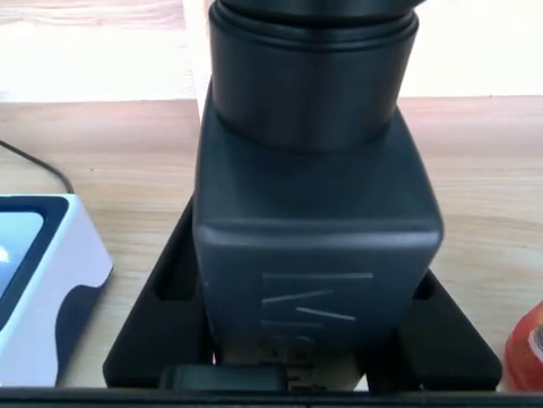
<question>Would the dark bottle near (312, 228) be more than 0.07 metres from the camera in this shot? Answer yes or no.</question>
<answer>No.</answer>
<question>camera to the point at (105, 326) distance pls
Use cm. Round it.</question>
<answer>22 centimetres from the camera.</answer>
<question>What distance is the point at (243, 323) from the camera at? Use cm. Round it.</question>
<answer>Around 7 centimetres.</answer>
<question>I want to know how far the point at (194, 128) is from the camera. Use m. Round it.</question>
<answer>Depth: 0.39 metres.</answer>
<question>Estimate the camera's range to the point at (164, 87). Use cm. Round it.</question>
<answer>Roughly 44 centimetres.</answer>
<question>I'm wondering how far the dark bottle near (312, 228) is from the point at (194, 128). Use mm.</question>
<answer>About 359 millimetres apart.</answer>
